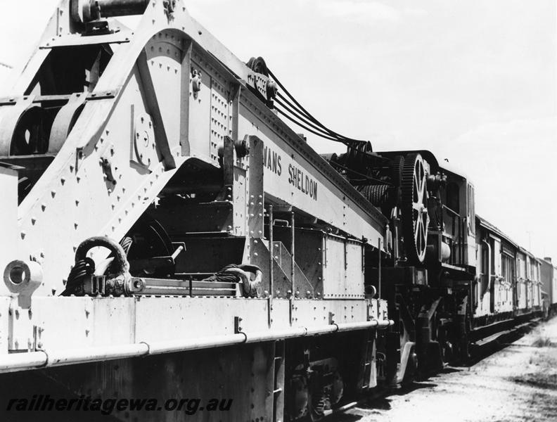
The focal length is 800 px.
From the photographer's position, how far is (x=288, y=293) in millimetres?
7465

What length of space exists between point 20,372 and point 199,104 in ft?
9.52

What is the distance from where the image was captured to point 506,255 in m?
26.8

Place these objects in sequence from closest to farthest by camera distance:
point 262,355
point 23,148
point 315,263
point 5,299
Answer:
point 5,299
point 23,148
point 262,355
point 315,263

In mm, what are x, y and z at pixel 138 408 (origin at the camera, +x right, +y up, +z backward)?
(-852, -1203, -4863)

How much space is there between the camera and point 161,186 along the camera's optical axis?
223 inches

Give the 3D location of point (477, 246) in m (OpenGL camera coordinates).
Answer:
(4.92, -0.88, -19.77)

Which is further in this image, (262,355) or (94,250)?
(262,355)

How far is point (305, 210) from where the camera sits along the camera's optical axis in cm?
897

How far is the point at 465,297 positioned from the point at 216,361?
12.4 meters

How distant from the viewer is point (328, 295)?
8.99m

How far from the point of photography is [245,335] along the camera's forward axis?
563 centimetres

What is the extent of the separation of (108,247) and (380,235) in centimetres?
819

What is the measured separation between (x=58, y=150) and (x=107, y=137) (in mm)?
311

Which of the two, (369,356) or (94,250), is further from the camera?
(369,356)

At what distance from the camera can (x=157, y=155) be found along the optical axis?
578 centimetres

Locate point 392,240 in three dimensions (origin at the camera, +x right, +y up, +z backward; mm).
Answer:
(1827, -478, -12797)

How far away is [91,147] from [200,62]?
1.88 meters

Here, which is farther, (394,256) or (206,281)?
(394,256)

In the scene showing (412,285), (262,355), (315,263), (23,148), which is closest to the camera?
(23,148)

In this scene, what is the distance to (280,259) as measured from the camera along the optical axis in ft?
24.9

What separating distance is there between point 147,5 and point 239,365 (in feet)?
9.19

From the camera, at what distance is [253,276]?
260 inches
